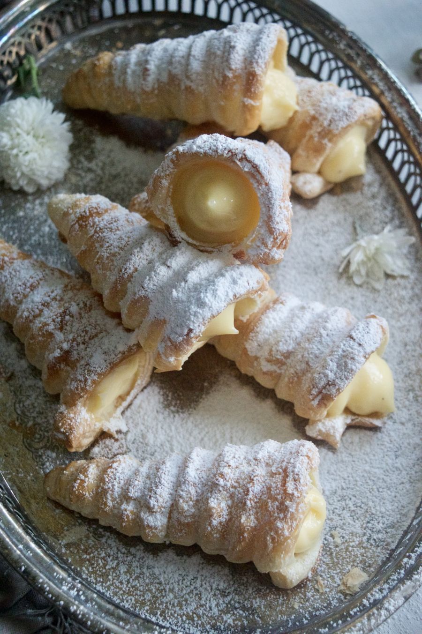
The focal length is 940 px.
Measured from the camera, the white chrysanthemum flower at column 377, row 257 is 418 millimeters away.
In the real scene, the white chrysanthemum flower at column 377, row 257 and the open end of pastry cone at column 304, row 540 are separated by 137 millimeters, point to point.
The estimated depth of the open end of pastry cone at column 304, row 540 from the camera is 347 millimeters.
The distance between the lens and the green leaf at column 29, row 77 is 446 millimeters.
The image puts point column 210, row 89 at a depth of 396 millimeters.
